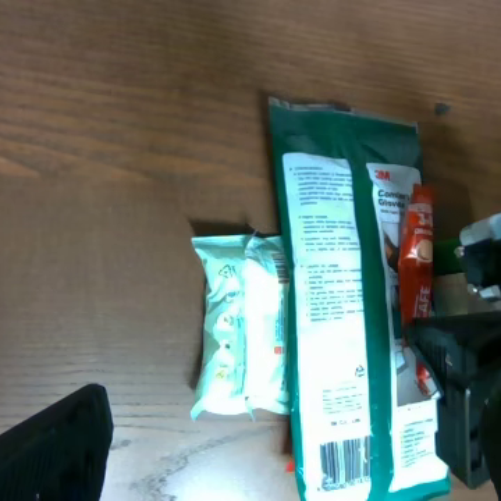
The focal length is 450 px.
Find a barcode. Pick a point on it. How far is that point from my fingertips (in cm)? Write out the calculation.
Where the fingertips would meet: at (288, 411), depth ≈ 9.5 cm
Barcode: at (343, 454), depth ≈ 29.2 cm
Ahead = object depth - fingertip depth = 29.2 - 9.5 = 19.7 cm
Right of the fingertips ≈ 3.3 cm
Down from the fingertips ≈ 9.8 cm
Straight-line distance = √(ahead² + right² + down²) = √(19.7² + 3.3² + 9.8²) = 22.2 cm
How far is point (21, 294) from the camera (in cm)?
29.4
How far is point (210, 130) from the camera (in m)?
0.334
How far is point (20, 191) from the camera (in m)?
0.297
